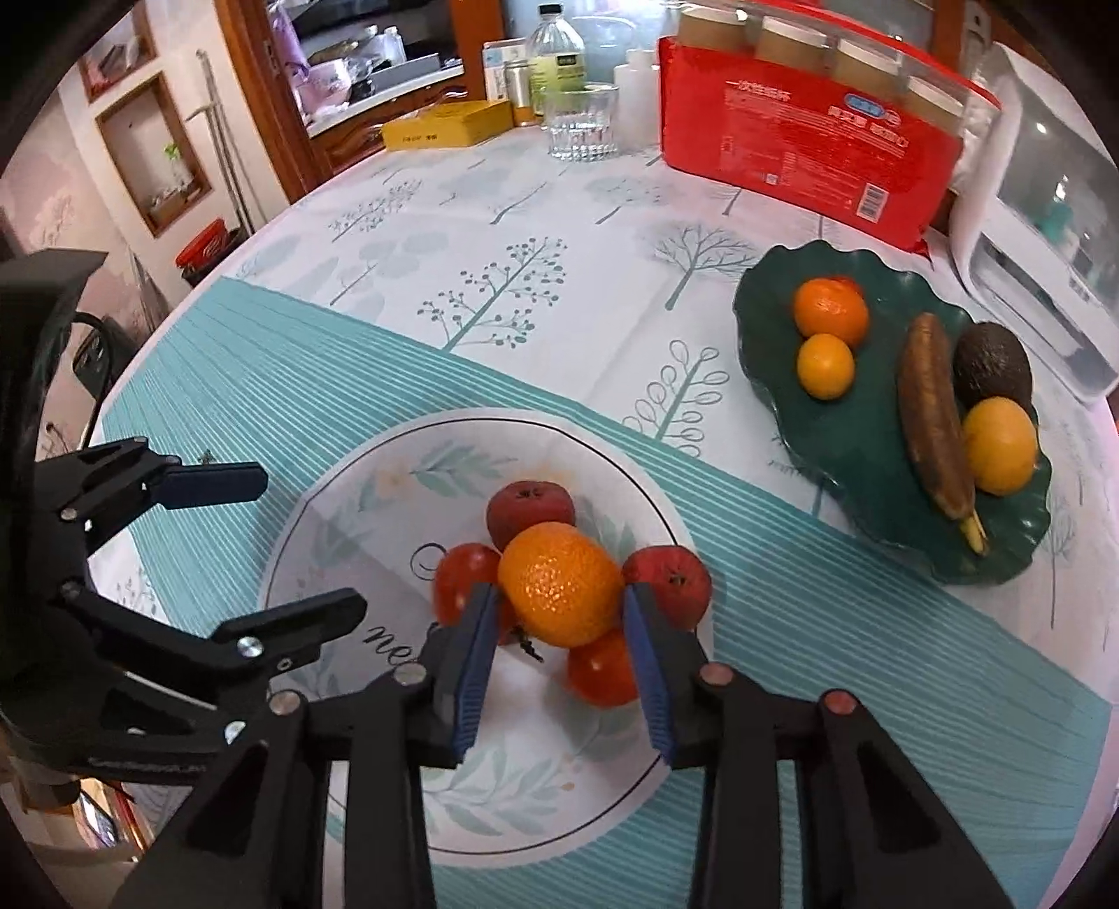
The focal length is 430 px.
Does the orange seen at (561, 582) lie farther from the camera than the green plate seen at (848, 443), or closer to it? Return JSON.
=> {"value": "closer"}
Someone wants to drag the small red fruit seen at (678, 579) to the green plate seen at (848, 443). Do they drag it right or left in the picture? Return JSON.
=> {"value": "right"}
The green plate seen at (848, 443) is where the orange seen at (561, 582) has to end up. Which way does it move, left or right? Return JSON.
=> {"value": "right"}
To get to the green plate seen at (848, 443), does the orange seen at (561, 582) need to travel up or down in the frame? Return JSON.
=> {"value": "up"}
